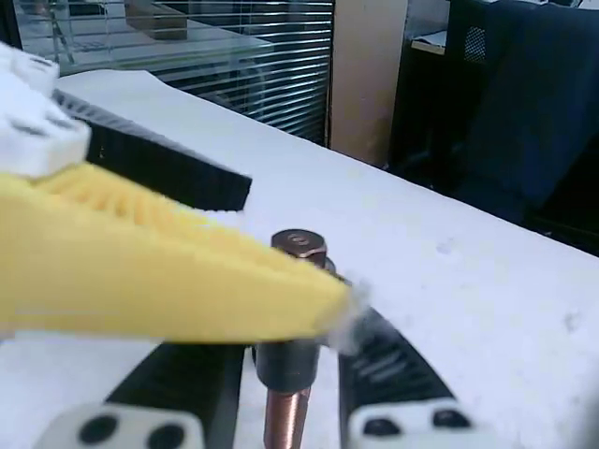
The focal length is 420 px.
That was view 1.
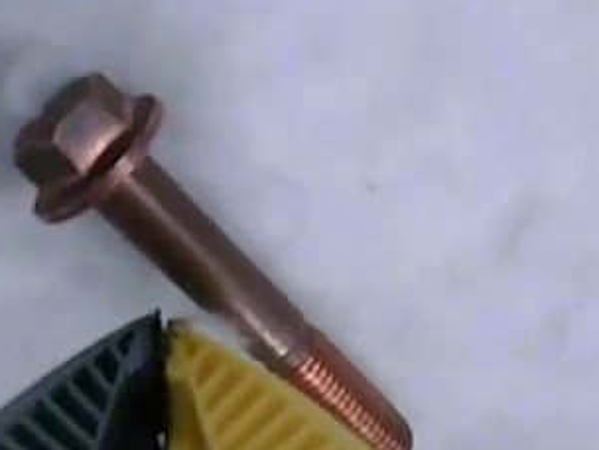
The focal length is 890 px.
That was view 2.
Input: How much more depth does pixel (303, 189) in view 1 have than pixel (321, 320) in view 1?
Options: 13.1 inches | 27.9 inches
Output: 13.1 inches
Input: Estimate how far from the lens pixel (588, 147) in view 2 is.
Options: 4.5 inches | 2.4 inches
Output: 4.5 inches
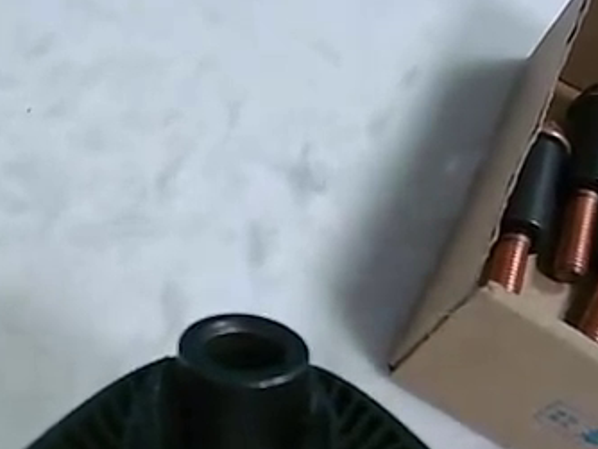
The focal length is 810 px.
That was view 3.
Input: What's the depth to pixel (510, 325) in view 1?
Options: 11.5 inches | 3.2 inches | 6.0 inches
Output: 11.5 inches
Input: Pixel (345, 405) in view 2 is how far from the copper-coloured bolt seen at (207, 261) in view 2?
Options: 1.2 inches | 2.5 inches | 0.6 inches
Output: 1.2 inches
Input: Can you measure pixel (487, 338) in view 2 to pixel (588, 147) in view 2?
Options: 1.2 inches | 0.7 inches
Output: 1.2 inches
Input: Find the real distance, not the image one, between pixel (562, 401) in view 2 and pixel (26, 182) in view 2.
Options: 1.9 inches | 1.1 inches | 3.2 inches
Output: 3.2 inches
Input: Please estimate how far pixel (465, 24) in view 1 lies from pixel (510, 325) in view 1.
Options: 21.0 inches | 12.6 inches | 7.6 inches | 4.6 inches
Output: 12.6 inches
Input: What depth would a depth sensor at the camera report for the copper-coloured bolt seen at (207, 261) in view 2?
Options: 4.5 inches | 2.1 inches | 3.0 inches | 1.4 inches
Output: 4.5 inches
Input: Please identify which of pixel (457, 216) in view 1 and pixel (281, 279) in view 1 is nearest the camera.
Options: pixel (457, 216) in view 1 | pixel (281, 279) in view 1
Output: pixel (281, 279) in view 1
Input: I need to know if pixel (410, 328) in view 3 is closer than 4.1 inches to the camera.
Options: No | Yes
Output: No
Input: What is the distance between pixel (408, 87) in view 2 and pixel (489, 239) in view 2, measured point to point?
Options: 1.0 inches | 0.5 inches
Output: 1.0 inches
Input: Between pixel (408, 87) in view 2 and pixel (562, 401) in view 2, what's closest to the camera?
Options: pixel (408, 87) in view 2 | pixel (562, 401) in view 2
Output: pixel (408, 87) in view 2
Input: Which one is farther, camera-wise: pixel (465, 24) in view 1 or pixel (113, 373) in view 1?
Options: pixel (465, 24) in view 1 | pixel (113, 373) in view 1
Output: pixel (465, 24) in view 1
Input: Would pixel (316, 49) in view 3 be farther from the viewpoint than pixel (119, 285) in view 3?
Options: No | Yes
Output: Yes
